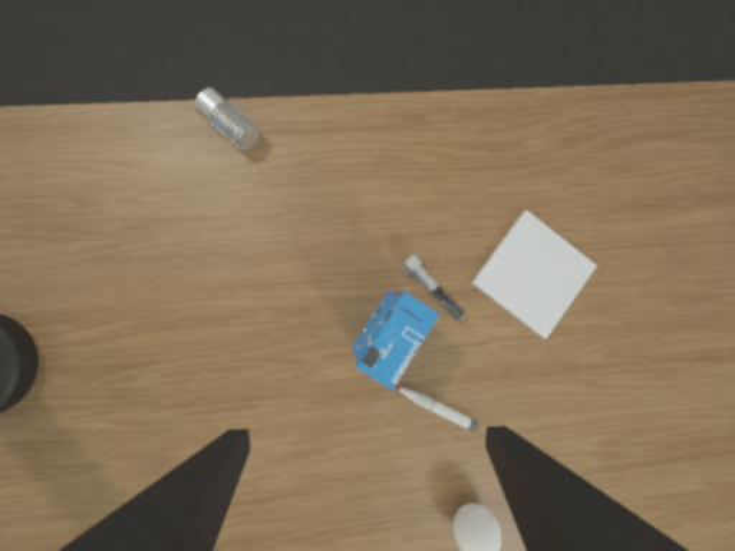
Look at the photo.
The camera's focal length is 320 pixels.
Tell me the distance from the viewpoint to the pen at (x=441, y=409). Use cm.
Roughly 29.4cm.

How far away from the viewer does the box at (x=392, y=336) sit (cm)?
Roughly 21.7cm.

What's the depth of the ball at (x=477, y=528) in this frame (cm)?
Roughly 26.8cm.

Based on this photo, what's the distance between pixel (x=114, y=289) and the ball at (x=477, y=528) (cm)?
Roughly 37.5cm.

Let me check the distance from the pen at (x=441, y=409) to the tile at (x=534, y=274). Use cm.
Roughly 15.6cm.

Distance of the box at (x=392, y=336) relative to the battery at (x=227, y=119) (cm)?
Roughly 22.9cm.

